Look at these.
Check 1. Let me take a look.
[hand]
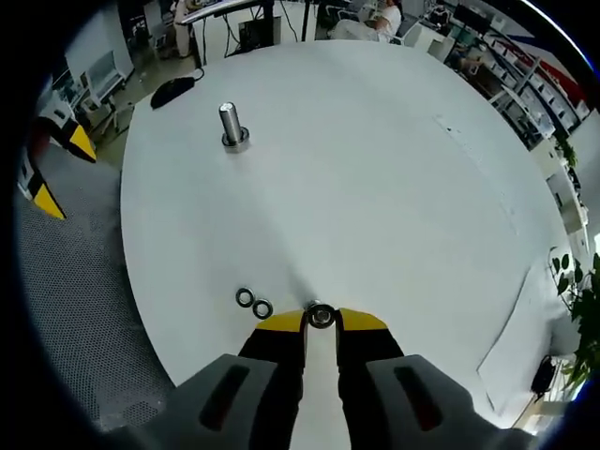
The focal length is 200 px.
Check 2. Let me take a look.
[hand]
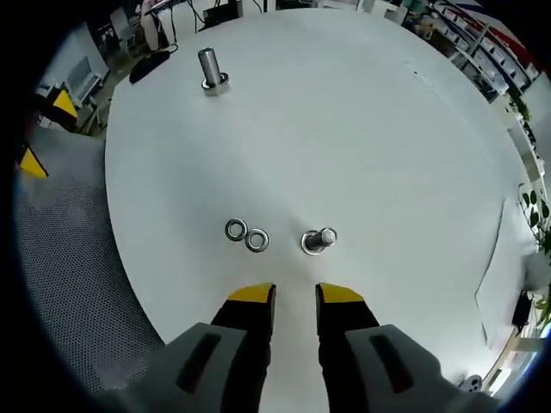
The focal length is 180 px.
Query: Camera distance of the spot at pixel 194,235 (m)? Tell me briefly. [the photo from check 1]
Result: Estimated at 0.191 m.
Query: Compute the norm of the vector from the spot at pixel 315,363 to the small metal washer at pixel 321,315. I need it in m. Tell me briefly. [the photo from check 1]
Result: Around 0.082 m.
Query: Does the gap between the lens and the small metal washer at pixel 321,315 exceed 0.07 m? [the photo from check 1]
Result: Yep.
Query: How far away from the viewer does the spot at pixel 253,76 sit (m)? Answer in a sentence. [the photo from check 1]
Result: It's about 0.315 m away.
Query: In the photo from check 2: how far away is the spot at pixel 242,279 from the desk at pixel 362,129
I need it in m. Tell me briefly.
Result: Close to 0.196 m.
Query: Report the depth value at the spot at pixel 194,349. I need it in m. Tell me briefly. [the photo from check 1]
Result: About 0.147 m from the camera.
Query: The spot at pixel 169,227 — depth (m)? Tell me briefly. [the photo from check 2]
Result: Maybe 0.148 m.
